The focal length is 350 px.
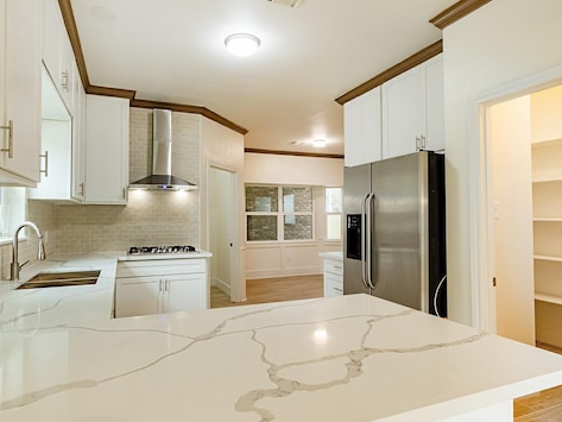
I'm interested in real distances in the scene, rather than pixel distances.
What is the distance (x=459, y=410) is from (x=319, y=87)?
138 inches

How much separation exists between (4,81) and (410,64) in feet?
9.77

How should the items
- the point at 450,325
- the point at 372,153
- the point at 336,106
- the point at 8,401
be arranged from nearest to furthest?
1. the point at 8,401
2. the point at 450,325
3. the point at 372,153
4. the point at 336,106

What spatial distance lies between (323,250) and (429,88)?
5.37 metres

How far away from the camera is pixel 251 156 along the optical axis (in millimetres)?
6924

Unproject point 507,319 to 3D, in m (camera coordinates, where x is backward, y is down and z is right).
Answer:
(-2.82, 0.84, 1.75)

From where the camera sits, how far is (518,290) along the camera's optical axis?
9.52ft

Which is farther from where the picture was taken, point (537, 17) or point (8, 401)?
point (537, 17)

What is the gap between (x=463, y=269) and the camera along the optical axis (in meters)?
2.29

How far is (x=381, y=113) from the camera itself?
3471 millimetres

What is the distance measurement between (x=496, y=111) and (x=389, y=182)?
1020 mm

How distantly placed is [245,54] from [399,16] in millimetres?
1148

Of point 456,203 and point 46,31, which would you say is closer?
point 46,31

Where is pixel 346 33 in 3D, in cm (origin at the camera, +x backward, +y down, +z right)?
(-266, -133, 48)

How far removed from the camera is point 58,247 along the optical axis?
12.2ft

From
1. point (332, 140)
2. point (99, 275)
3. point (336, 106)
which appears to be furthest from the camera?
point (332, 140)

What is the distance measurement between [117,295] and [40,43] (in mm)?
2392

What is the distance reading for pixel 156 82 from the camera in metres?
3.54

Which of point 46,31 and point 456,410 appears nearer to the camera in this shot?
point 456,410

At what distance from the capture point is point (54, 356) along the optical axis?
790 mm

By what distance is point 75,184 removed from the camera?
2807mm

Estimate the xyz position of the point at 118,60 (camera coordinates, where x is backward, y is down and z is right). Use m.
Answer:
(-3.00, -1.33, -1.44)

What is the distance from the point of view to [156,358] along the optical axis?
786mm
